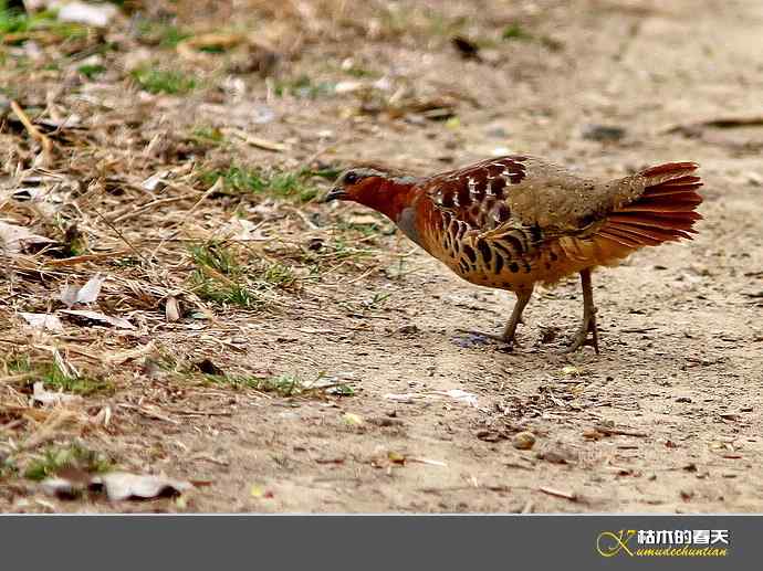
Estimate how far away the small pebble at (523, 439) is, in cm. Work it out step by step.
Edge pixels: (511, 440), (536, 440)
Real span ≈ 8.0 cm
Span in the image = 536 - 511 = 25 px
Focal length ≈ 2770 px
Depth = focal length × real span / span in the image = 2770 × 8.0 / 25 = 886.4 cm
